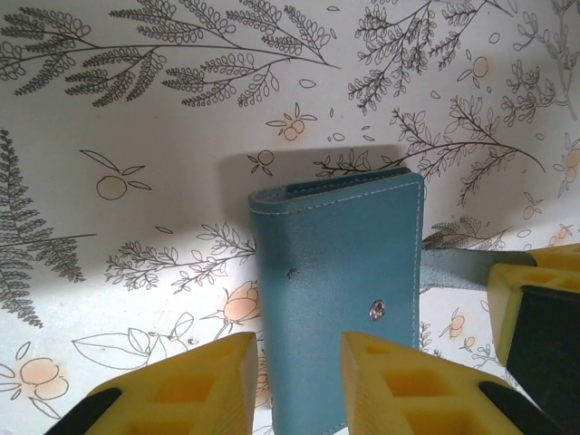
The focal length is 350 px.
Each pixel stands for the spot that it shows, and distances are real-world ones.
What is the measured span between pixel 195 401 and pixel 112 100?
8.8cm

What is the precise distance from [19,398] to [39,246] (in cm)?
5.4

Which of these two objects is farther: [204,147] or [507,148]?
[507,148]

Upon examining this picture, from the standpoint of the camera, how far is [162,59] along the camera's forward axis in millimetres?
108

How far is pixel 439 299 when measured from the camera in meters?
0.186

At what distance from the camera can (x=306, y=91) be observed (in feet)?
0.423

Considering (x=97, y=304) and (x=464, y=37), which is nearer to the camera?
(x=97, y=304)

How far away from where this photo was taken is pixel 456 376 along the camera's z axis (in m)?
0.065

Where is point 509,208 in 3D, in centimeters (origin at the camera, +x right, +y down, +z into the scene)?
(11.8, -0.5, 19.0)

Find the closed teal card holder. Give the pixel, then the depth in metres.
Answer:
[335,263], 0.126 metres

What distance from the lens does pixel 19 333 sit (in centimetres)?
11.2

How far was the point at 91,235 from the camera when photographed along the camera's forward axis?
113 millimetres

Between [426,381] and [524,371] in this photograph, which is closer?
[426,381]

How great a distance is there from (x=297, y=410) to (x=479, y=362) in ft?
0.449

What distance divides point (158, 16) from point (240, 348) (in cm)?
9.8

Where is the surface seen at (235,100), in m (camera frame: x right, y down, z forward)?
(-0.020, -0.040, 0.120)

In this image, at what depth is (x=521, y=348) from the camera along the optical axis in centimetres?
12.6

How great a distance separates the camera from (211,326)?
13.8 centimetres
